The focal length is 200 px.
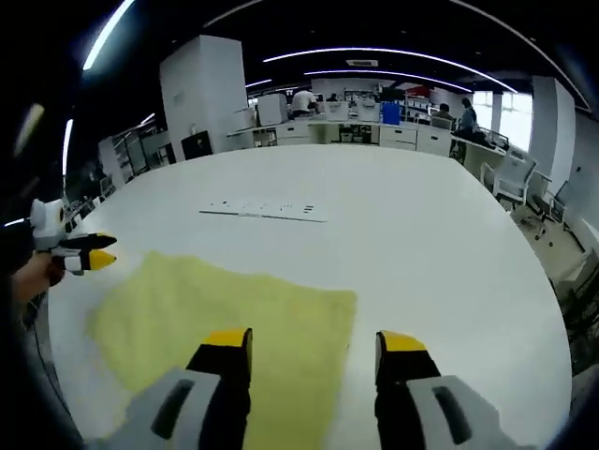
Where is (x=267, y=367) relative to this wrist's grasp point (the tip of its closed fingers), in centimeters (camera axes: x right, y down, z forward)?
(-4.8, 5.5, 1.5)

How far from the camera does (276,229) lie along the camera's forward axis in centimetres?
31.7

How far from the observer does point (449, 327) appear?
152mm

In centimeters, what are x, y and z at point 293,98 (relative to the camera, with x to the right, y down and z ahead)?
(-34.3, -305.3, 349.3)

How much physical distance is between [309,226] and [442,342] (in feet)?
0.813

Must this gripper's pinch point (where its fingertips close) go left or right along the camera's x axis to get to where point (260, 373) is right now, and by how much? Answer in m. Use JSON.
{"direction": "left", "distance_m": 0.053}

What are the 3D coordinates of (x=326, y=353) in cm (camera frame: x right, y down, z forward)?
(1.5, 9.8, 14.9)

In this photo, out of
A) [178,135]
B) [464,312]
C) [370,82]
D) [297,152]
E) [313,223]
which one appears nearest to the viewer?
[464,312]

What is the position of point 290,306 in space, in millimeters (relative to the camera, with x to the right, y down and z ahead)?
(-19, 69, 195)

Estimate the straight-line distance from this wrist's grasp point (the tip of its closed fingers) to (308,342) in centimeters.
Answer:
5.1

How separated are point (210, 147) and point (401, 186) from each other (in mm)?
2598

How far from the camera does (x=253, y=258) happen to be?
0.868 feet

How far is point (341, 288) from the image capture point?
0.214 metres

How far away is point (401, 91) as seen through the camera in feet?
13.450

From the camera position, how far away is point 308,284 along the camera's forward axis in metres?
0.222

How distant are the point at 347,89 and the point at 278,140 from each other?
183.00 inches

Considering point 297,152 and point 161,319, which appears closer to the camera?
point 161,319

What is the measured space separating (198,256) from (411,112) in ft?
20.900

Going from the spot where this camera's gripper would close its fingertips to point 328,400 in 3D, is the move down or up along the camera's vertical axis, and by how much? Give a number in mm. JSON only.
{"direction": "down", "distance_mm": 69}

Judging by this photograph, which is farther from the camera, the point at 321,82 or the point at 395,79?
the point at 321,82

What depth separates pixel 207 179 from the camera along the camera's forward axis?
59.6cm

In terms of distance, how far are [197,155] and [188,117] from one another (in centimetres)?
66.8

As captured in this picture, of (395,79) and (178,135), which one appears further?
(395,79)

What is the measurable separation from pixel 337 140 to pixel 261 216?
4.477 meters

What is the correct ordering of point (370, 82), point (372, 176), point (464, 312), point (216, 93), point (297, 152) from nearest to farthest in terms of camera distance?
point (464, 312) → point (372, 176) → point (297, 152) → point (216, 93) → point (370, 82)

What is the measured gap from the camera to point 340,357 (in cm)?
14.5

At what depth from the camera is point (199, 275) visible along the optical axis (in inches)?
9.39
